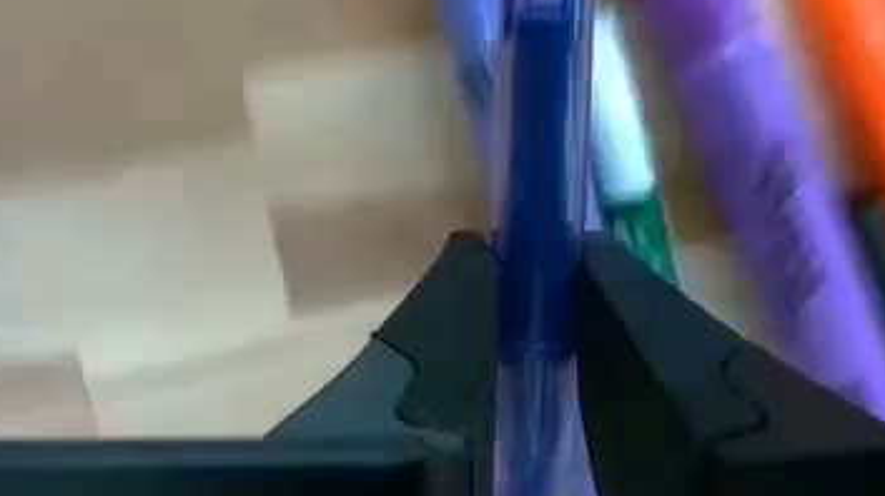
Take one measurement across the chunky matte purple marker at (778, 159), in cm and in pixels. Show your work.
Physical span ≈ 2.1 cm
Opposite edges: (705, 188), (824, 142)
Apparent span = √((824 - 705)² + (188 - 142)²) = 128 px
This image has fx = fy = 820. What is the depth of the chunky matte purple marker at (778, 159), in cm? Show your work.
Distance = focal length · physical span / apparent span = 820 · 2.1 / 128 = 13.5 cm
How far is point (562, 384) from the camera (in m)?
0.10
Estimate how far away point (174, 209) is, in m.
0.14
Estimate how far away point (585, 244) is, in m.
0.10
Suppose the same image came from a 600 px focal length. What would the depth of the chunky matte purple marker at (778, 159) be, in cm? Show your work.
Distance = focal length · physical span / apparent span = 600 · 2.1 / 128 = 9.8 cm
